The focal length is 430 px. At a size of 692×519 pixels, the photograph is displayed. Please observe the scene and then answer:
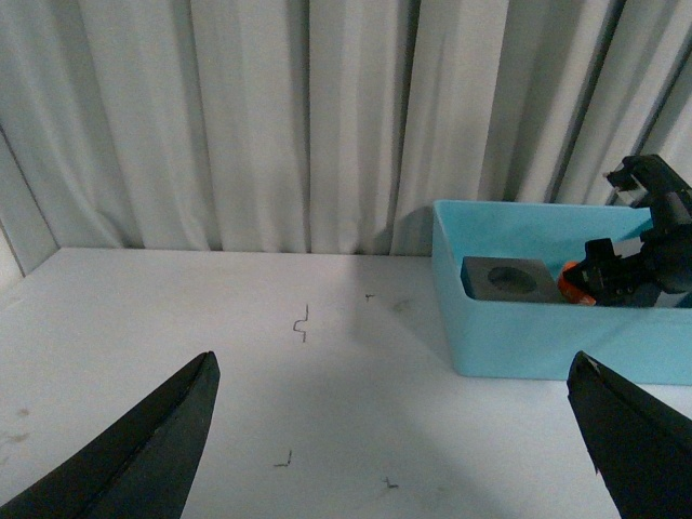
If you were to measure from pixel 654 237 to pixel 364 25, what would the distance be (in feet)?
1.202

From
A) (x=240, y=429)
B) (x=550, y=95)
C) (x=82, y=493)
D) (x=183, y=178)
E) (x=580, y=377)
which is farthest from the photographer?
(x=183, y=178)

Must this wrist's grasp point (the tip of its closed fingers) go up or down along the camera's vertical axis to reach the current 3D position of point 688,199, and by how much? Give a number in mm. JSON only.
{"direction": "up", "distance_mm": 75}

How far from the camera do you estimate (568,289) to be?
1.535ft

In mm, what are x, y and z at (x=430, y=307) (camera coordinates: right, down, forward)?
(109, 53, 553)

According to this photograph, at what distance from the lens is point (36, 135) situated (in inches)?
21.85

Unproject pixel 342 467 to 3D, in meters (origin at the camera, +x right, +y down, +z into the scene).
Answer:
(-0.003, 0.171, 0.365)

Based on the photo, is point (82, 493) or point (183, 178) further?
point (183, 178)

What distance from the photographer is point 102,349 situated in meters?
0.485

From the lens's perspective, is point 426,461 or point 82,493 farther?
point 426,461

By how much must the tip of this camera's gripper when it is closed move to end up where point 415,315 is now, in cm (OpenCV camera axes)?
(7.8, 4.0, 43.9)

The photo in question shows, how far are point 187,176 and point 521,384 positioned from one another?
494 millimetres

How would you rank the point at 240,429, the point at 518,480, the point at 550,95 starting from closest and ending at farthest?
the point at 518,480 < the point at 240,429 < the point at 550,95

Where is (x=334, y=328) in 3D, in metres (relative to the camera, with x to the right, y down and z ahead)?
(-0.013, 0.075, 0.520)

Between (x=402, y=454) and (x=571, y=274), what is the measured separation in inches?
10.66

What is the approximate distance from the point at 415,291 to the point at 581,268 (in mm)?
202

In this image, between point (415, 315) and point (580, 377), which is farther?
point (415, 315)

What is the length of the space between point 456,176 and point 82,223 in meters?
0.546

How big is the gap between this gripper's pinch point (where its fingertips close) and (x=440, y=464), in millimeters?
314

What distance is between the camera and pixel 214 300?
0.560 meters

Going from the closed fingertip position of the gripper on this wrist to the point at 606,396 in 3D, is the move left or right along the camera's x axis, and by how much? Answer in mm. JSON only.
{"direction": "right", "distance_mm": 43}

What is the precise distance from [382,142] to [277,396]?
13.28 inches

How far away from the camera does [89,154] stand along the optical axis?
584 millimetres

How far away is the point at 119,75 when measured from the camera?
20.11 inches

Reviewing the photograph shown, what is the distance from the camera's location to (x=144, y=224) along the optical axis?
2.071 feet

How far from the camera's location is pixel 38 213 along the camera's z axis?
0.623m

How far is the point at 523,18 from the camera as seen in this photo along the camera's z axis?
0.493 m
